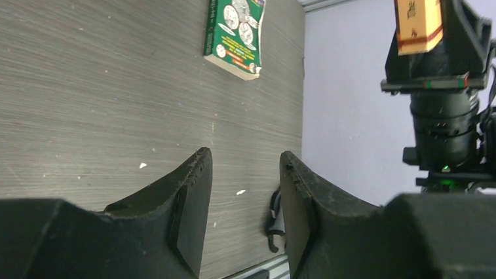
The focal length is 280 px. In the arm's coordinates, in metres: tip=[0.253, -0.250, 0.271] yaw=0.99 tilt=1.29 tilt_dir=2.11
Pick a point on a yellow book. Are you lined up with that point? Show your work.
Yellow book: pixel (424, 33)
Where the gripper would land if it went straight down: (38, 164)
Error right in the picture ≈ 0.075 m
Error up in the picture ≈ 0.079 m
Picture right, in the arm's axes = (cos(yaw), sin(yaw)) = (cos(0.99), sin(0.99)) = (0.549, 0.836)
Picture up, in the arm's axes = (-sin(yaw), cos(yaw)) = (-0.836, 0.549)
Move = error right × picture right + error up × picture up = 0.075 × (0.549, 0.836) + 0.079 × (-0.836, 0.549) = (-0.025, 0.106) m
Goal = tip + move = (0.253, -0.250) + (-0.025, 0.106) = (0.228, -0.144) m
Length of the move = √((-0.025)² + 0.106²) = 0.109 m
Lined up (within 0.02 m)? 0.109 ≥ 0.02, so no
